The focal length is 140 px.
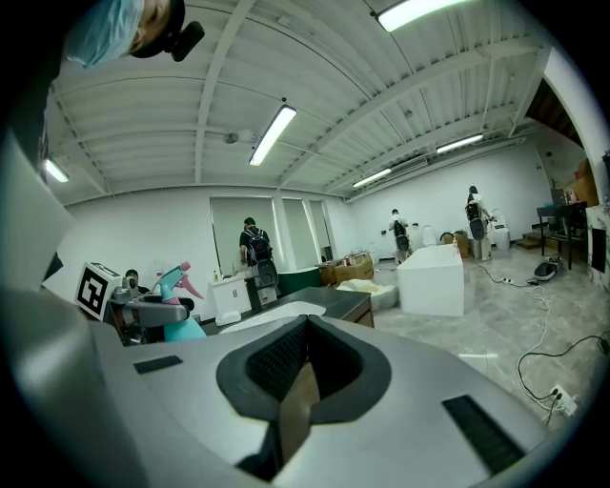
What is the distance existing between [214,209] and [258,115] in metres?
2.055

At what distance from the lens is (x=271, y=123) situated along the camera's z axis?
1.416 m

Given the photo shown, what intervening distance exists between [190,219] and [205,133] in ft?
5.232

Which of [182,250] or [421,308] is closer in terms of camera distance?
[421,308]

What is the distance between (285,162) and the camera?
111.71 inches

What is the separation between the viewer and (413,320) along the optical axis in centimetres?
126.8

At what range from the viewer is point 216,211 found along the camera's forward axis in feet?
9.053

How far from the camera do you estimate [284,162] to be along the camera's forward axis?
2.831 meters

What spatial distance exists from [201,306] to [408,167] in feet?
19.375

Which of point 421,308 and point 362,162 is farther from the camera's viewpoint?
point 362,162

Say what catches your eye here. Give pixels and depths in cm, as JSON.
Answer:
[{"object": "bottle", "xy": [184, 330], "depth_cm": 16.5}]

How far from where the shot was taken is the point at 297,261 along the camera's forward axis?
380.4 centimetres

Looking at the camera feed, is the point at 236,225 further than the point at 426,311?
Yes

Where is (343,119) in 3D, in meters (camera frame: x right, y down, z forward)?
(0.584, -2.012, 1.838)

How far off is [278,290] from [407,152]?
4.280 meters

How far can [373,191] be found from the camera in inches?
171.90

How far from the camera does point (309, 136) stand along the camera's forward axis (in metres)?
2.178

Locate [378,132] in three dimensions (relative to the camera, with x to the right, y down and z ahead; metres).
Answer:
(1.390, -2.179, 2.204)
